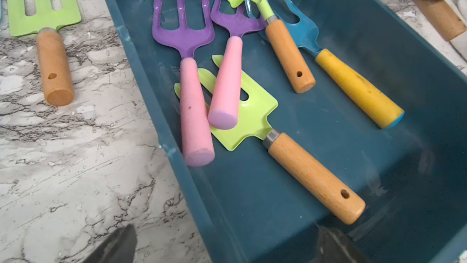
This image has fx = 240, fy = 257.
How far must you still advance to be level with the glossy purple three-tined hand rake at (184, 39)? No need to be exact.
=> 0.20 m
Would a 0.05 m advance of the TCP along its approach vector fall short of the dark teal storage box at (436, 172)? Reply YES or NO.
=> YES
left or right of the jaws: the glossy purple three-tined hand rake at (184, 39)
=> Left
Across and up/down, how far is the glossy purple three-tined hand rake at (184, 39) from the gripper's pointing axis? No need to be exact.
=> 0.04 m left, then 0.03 m up
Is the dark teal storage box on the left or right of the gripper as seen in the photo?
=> Right
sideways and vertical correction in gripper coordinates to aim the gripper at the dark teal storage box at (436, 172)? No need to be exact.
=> 0.19 m right, then 0.06 m down
